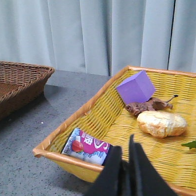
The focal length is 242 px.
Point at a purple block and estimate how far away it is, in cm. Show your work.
Location: (135, 88)
Edge pixels: (122, 98), (150, 81)
Span in the image = sqrt((150 - 122)^2 + (98 - 81)^2) = 33 px
Physical span: about 7.9 cm
Distance = focal length * physical span / span in the image = 242 * 7.9 / 33 = 57.9 cm
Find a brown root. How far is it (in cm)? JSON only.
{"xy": [147, 106], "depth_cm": 53.5}
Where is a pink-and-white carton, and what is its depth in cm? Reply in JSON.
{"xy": [87, 146], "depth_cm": 35.6}
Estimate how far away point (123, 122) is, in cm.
53.3
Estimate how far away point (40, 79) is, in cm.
59.9
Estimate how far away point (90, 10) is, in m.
0.744
